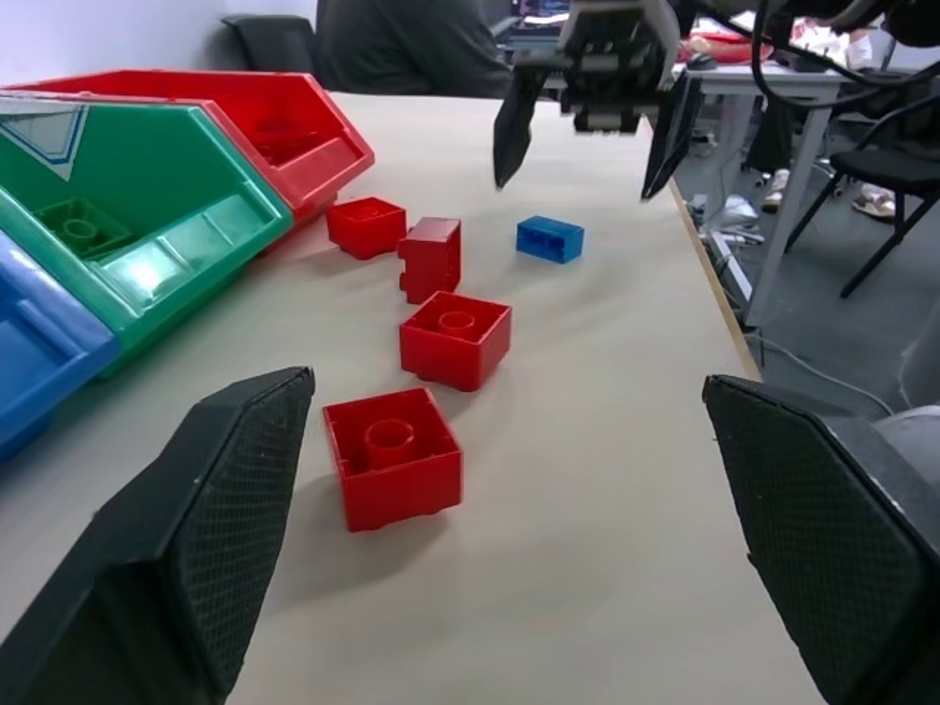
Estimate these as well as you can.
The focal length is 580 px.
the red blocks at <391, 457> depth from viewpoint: 147 mm.
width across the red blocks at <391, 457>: 31 mm.
